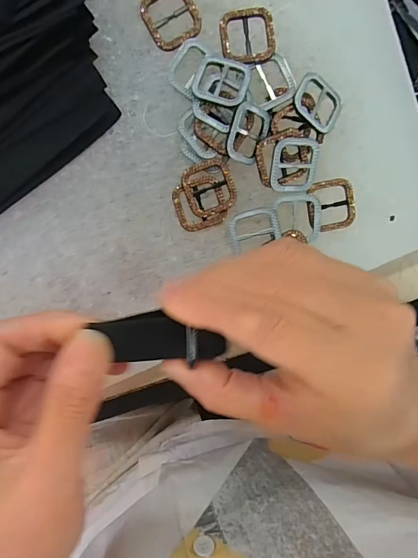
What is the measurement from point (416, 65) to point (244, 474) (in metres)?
0.31

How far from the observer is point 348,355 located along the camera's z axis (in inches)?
4.92

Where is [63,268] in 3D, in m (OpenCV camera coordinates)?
(-0.083, -0.006, 0.209)

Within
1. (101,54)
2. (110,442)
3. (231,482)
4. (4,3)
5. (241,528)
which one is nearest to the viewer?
(4,3)

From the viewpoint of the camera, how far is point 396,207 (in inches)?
9.28

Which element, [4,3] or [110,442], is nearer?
[4,3]

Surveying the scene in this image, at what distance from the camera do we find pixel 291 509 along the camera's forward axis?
22.2cm

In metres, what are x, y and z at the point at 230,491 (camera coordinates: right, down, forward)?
(0.014, 0.146, 0.252)

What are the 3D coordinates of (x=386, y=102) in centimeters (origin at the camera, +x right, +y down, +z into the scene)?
(10.0, -10.0, 22.9)

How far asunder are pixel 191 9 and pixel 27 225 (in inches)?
5.73

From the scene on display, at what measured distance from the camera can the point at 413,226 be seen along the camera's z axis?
237mm

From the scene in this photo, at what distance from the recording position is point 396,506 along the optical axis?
21.3cm

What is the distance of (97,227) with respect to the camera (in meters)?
0.21

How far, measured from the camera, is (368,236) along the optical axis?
0.23m

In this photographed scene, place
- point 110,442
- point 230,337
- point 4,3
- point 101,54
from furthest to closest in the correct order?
1. point 110,442
2. point 101,54
3. point 4,3
4. point 230,337

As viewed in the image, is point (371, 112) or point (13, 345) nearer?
point (13, 345)

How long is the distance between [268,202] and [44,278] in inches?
5.35

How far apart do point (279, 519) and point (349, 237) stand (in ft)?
0.57

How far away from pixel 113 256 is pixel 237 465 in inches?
6.99

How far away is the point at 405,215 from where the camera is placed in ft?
0.78

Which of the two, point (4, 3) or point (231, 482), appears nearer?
point (4, 3)

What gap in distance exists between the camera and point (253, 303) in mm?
130

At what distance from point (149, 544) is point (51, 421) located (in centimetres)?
14.2
